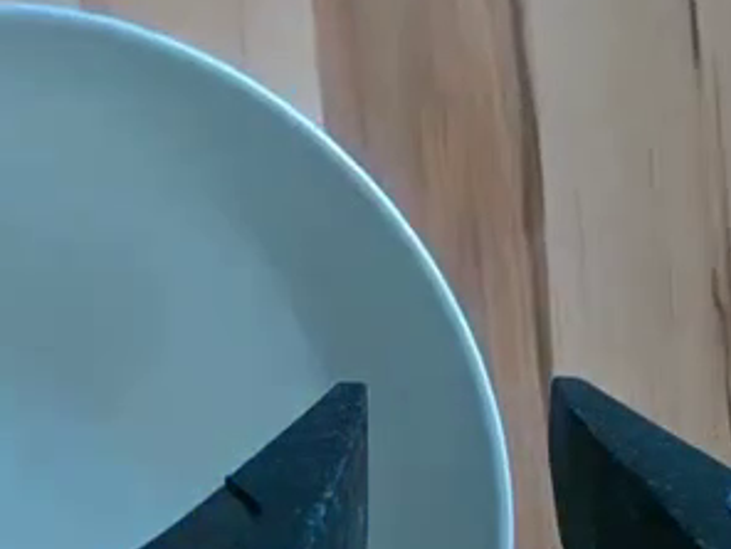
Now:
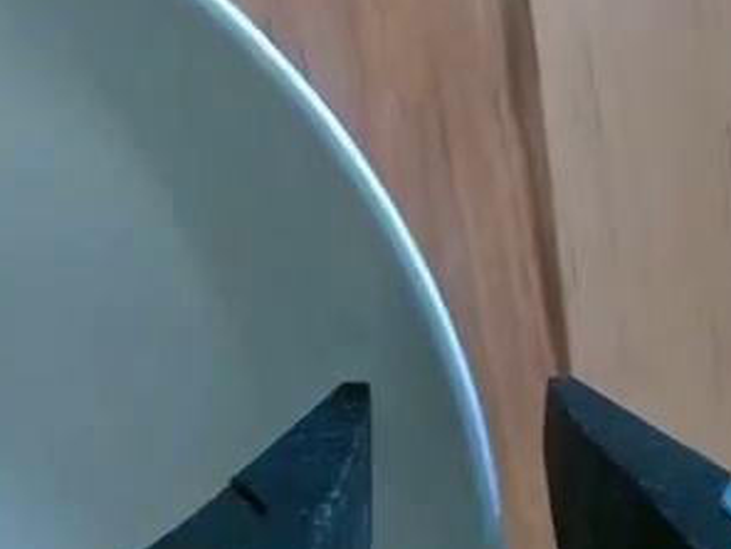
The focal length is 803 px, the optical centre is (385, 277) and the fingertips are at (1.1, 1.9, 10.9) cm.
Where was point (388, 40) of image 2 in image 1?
[442, 173]
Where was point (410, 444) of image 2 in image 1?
[439, 456]
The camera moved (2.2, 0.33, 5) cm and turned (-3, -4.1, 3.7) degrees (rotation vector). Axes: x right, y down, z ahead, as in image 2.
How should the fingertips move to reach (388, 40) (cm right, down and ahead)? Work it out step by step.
In image 1: (442, 173)
Lens distortion: small
With the camera's turn undone = (442, 173) rotated by (3, 4.1, -3.7) degrees = (493, 124)
Parallax in x = 493 - 388 = 105 px
Pixels from centre = 493 - 385 = 108 px
Depth = (focal length * move right - pixels from centre * move ahead) / parallax = (803 * 2.2 - 108 * 5) / 105 = (1766.6 - 540) / 105 = 1226.6 / 105 = 11.7 cm
Right of the camera = (x - centre x) * depth / focal length = (388 - 385) * 11.7 / 803 = 0.0 cm
Down from the camera = (y - centre y) * depth / focal length = (40 - 277) * 11.7 / 803 = -3.5 cm
From the fingertips = (right, down, depth) - fingertips = (0.0, -3.5, 11.7) - (1.1, 1.9, 10.9) = (-1.1, -5.4, 0.8) cm
Would the fingertips close on that exact spot? no
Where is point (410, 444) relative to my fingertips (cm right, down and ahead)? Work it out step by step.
In image 1: (439, 456)
Lens distortion: small
With the camera's turn undone = (439, 456) rotated by (3, 4.1, -3.7) degrees = (506, 408)
Parallax in x = 506 - 410 = 96 px
Pixels from centre = 506 - 385 = 121 px
Depth = (focal length * move right - pixels from centre * move ahead) / parallax = (803 * 2.2 - 121 * 5) / 96 = (1766.6 - 605) / 96 = 1161.6 / 96 = 12.1 cm
Right of the camera = (x - centre x) * depth / focal length = (410 - 385) * 12.1 / 803 = 0.4 cm
Down from the camera = (y - centre y) * depth / focal length = (444 - 277) * 12.1 / 803 = 2.5 cm
From the fingertips = (right, down, depth) - fingertips = (0.4, 2.5, 12.1) - (1.1, 1.9, 10.9) = (-0.7, 0.6, 1.2) cm
Would the fingertips close on that exact spot? maybe
